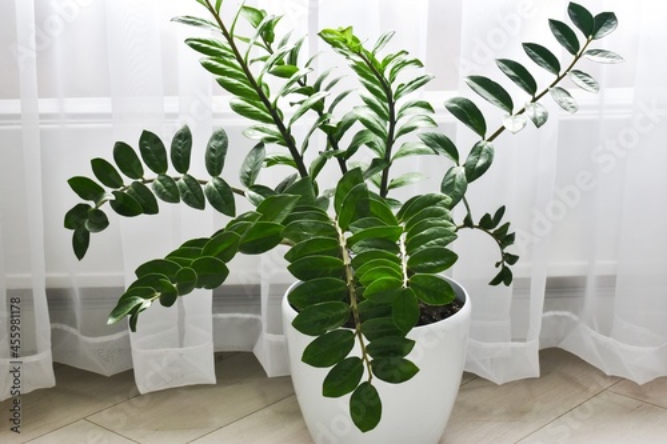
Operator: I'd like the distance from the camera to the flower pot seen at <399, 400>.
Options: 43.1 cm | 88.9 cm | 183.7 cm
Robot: 183.7 cm
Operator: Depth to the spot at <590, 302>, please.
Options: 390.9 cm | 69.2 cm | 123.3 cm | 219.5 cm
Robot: 219.5 cm
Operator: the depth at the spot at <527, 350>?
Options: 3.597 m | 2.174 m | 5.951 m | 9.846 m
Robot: 2.174 m
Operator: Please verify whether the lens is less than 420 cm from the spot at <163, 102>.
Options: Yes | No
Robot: Yes
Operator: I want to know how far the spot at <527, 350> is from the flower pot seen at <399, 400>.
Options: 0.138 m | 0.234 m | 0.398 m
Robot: 0.398 m
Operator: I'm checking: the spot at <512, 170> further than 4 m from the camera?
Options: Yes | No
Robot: No
